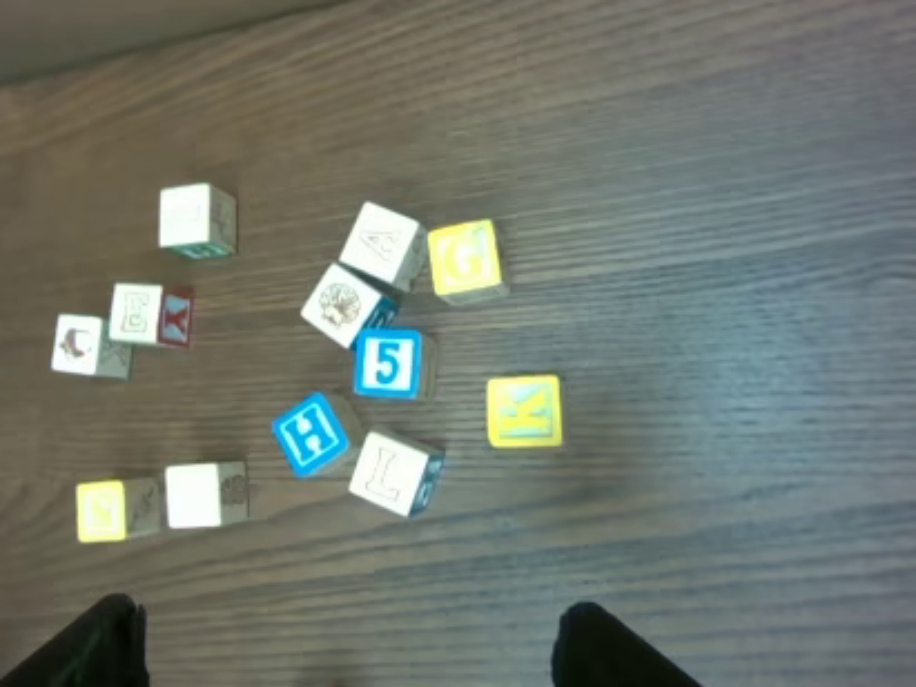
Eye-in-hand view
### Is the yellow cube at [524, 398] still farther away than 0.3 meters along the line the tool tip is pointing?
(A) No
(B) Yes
A

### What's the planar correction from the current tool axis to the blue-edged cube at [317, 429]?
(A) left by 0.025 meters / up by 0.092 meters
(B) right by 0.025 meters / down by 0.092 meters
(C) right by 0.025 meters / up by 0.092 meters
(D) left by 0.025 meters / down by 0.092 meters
D

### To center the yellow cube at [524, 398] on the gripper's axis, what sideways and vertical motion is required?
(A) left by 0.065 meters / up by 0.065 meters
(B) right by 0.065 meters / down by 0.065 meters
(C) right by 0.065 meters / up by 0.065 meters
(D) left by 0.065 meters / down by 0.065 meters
B

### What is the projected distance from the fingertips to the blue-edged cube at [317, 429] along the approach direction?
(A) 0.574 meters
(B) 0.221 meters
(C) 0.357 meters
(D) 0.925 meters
B

